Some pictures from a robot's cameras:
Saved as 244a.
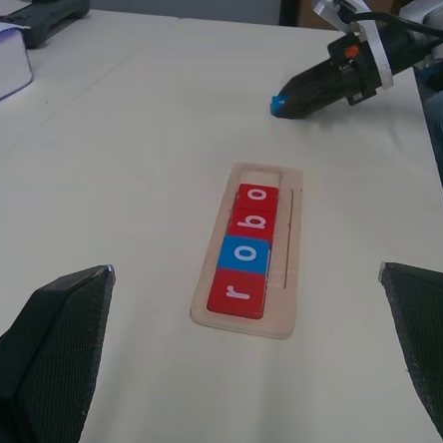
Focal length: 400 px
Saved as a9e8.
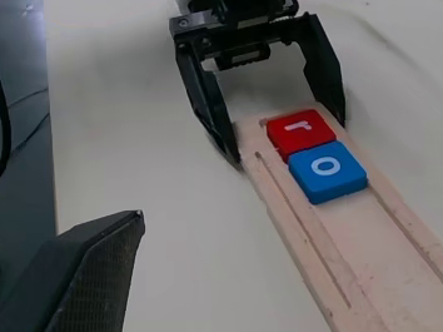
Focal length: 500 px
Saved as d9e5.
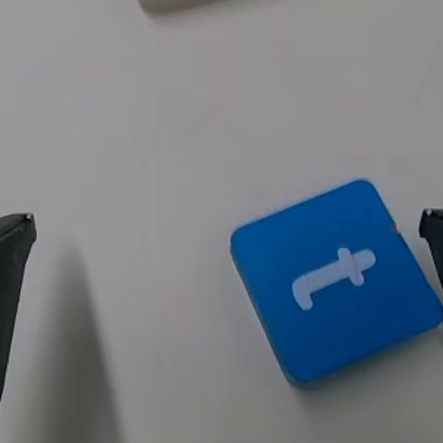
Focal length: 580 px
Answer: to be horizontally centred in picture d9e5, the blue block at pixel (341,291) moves left.
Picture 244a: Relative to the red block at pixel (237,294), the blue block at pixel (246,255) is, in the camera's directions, 0.006 m to the right, 0.020 m up and 0.020 m forward.
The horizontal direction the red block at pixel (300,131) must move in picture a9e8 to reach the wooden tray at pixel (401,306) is right.
